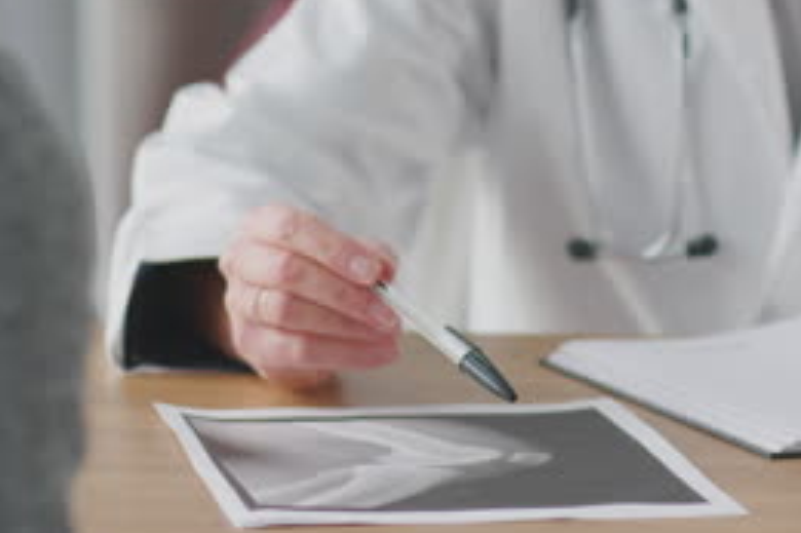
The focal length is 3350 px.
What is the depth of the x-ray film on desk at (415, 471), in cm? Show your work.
Edge pixels: (158, 405), (743, 512)
Real size ~ 26.3 cm
Size in pixels = sqrt((743 - 158)**2 + (512 - 405)**2) = 595 px
Distance = focal length * real size / size in pixels = 3350 * 26.3 / 595 = 148.1 cm
